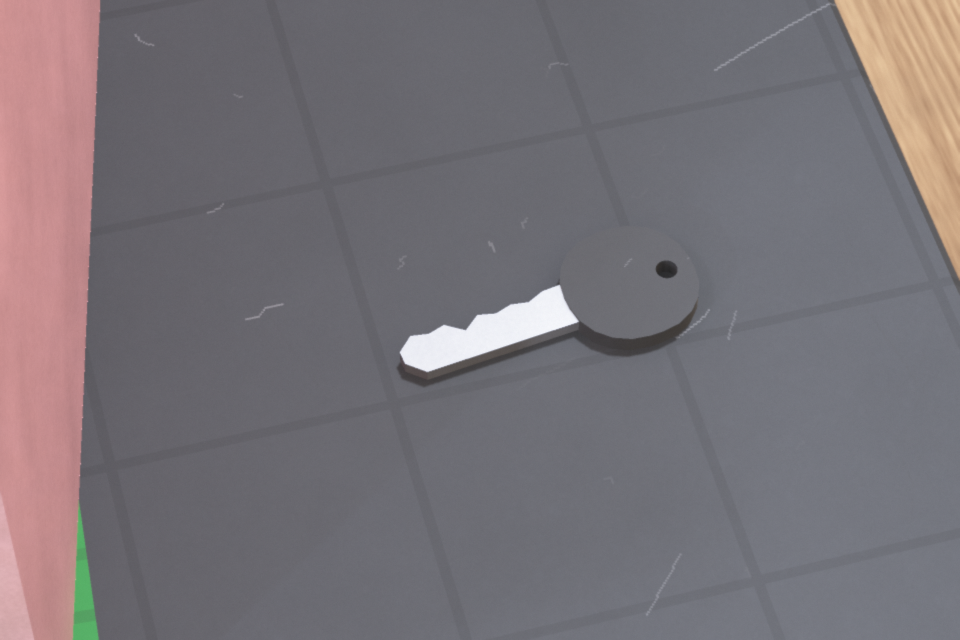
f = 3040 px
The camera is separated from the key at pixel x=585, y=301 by 21 in.
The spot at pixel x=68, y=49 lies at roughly 21 in from the camera.
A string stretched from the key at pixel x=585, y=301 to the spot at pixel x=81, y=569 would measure 4 in.
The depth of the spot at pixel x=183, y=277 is 22 in.
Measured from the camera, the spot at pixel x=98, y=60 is 23 in away.
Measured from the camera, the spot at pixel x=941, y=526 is 20 in away.
